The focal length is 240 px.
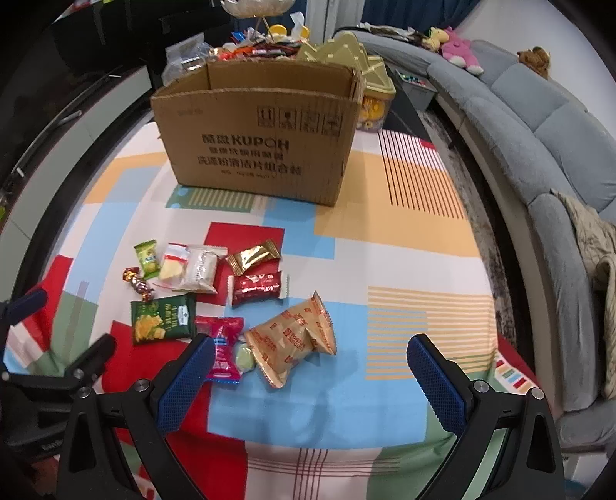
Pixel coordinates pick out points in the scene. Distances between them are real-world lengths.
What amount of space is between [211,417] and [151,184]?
0.346 m

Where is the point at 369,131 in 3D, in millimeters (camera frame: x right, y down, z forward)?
(112, -258, 399)

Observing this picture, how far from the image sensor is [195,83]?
0.772ft

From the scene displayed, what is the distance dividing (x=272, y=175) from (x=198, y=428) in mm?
288

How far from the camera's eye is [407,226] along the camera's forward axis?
0.986 feet

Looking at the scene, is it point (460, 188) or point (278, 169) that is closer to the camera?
point (278, 169)

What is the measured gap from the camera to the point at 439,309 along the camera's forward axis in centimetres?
25.0

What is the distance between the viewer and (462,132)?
3.087 feet

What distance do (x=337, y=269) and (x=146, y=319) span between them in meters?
0.221

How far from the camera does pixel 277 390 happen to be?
0.201m

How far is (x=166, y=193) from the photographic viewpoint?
0.976 feet

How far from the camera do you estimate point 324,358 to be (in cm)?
21.9

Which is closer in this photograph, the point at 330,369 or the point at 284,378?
the point at 284,378

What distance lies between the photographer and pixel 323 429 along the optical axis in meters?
0.186

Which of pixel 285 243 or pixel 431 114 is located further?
pixel 431 114

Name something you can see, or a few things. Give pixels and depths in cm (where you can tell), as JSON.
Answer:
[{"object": "green cracker pack", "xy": [162, 319], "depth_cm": 20.8}, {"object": "box", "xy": [262, 135], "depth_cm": 21.2}, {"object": "grey sofa", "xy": [539, 127]}, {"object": "gold tin", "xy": [370, 81]}, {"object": "tan biscuit bag", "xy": [295, 340], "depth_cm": 18.7}, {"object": "pink candy packet", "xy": [223, 348], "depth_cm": 18.8}]

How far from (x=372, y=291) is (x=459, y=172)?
1.168 m

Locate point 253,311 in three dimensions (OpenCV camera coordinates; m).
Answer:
(-0.058, 0.047, 0.234)
